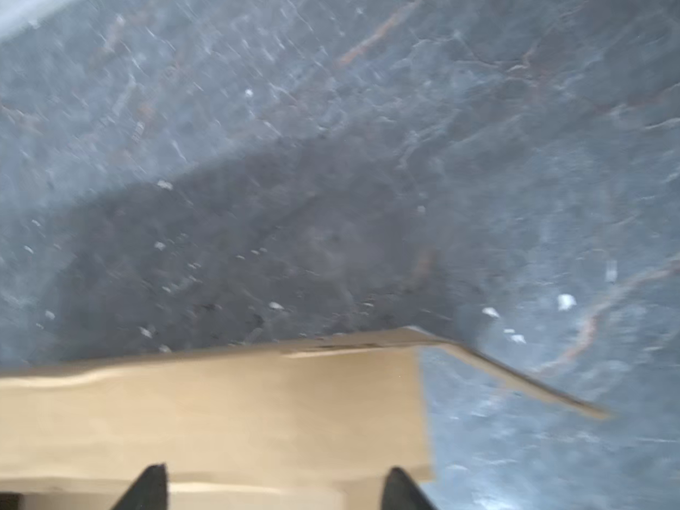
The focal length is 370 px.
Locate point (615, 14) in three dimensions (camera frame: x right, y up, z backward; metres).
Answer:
(0.185, 0.155, -0.302)

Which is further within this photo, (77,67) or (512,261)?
(77,67)

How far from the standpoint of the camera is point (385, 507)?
0.089m

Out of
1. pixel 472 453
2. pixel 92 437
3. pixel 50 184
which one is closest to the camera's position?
pixel 92 437

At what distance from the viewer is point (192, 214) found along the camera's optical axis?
0.314 m

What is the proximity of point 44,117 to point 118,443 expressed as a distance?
0.361 meters

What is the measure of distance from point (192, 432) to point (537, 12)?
350mm

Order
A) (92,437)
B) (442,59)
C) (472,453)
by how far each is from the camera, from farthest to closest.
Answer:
(442,59), (472,453), (92,437)

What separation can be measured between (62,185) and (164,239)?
5.11 inches

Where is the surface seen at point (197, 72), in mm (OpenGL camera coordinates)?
(-134, 158, -326)

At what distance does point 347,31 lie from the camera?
31.7 centimetres

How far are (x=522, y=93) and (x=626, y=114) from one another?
2.58 inches

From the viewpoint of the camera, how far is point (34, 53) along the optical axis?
345 millimetres

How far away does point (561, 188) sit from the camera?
0.293 metres

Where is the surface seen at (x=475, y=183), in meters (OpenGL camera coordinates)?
(0.096, 0.049, -0.298)

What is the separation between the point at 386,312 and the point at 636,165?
7.44 inches

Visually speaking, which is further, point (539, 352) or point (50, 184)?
point (50, 184)

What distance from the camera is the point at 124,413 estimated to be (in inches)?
5.42

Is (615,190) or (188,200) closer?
(615,190)

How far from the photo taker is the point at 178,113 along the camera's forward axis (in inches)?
12.76

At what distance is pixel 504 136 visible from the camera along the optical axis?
29.9 cm

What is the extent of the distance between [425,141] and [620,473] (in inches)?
9.81

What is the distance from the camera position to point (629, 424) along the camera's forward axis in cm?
27.5
